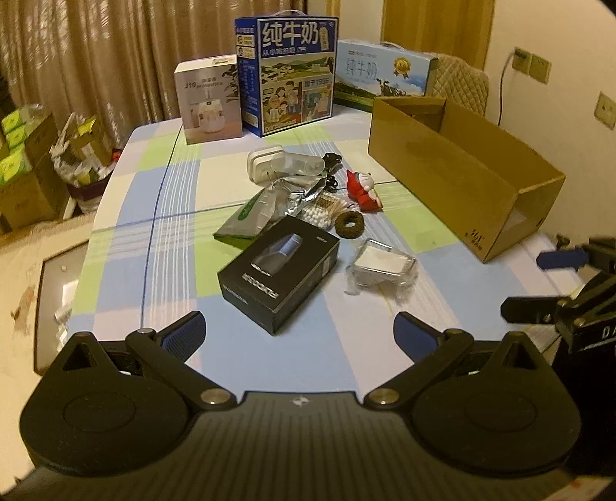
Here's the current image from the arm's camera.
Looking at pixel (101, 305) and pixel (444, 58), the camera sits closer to pixel (101, 305).
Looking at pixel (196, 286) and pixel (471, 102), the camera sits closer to pixel (196, 286).
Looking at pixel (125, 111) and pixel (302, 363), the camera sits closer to pixel (302, 363).
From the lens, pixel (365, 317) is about 307 mm away.
